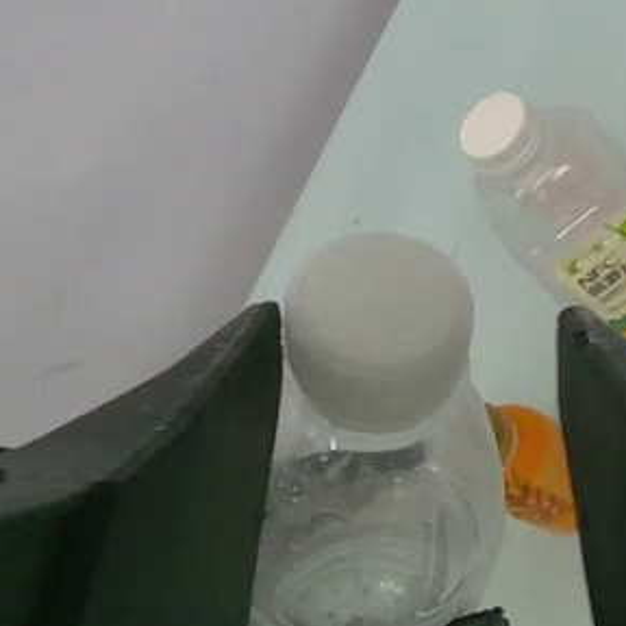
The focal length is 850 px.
Could you say which is larger in real life, the large bottle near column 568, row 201 or the small round white plastic cap near column 494, row 127?
Answer: The large bottle
Horizontal centring check: should the small round white plastic cap near column 494, row 127 move left or right, with the camera held still?
Answer: Left
How do I get the large bottle near column 568, row 201 to the location of the small round white plastic cap near column 494, row 127? Answer in camera directions: left/right, up/down, forward/back.
Answer: Left: 1.5 inches / up: 1.4 inches / back: 0.5 inches
